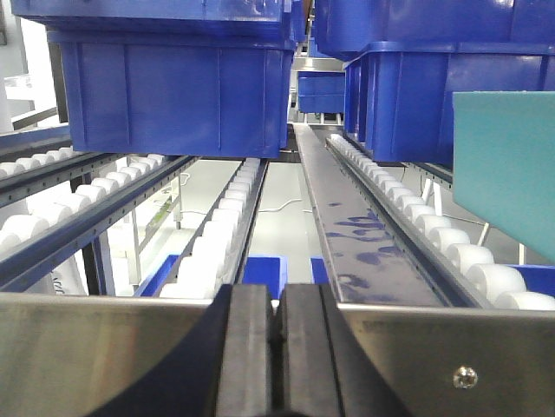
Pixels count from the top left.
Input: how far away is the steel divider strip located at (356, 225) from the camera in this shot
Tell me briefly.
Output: 0.316 m from the camera.
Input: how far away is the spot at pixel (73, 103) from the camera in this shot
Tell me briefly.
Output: 0.612 m from the camera.
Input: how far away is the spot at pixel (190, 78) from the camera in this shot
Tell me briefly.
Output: 0.609 m from the camera.
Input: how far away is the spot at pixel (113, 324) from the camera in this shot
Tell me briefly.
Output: 0.157 m from the camera.
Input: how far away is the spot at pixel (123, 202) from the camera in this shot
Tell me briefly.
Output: 0.477 m from the camera.
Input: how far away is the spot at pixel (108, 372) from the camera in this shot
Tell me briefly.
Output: 0.156 m from the camera.
